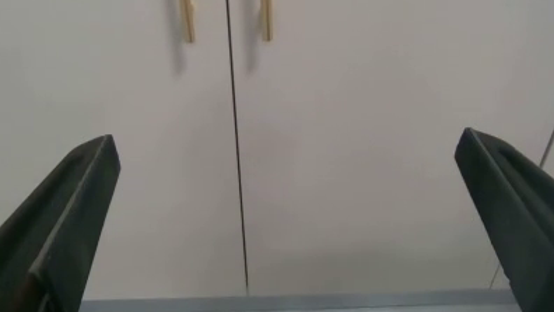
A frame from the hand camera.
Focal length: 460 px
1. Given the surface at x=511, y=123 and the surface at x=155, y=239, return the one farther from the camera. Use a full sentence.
When the surface at x=511, y=123 and the surface at x=155, y=239 are compared by camera distance, the farther is the surface at x=155, y=239.
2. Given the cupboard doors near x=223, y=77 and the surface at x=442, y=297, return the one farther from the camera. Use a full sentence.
When the cupboard doors near x=223, y=77 and the surface at x=442, y=297 are compared by camera distance, the farther is the surface at x=442, y=297.
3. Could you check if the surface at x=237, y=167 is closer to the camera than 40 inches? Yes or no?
Yes.
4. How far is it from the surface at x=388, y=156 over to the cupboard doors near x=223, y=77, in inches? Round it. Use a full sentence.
The distance of the surface at x=388, y=156 from the cupboard doors near x=223, y=77 is about 9 inches.
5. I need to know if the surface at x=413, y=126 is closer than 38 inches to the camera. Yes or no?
Yes.
